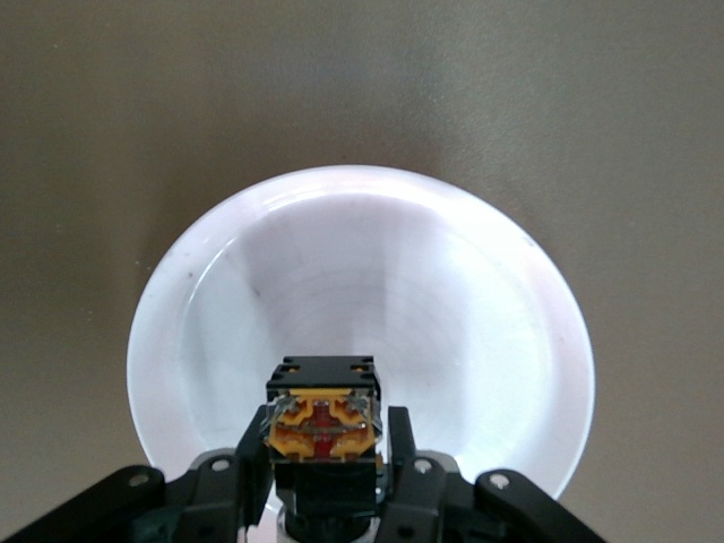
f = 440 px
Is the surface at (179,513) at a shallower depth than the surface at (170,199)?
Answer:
Yes.
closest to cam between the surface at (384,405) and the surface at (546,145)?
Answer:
The surface at (546,145).
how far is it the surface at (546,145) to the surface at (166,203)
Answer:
0.150 m.
